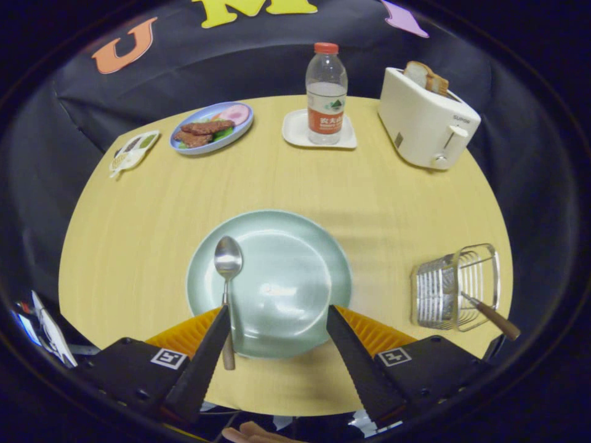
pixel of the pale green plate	x=305, y=258
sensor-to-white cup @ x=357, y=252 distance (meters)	not visible
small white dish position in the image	x=134, y=152
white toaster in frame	yes
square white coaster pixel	x=298, y=132
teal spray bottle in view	no
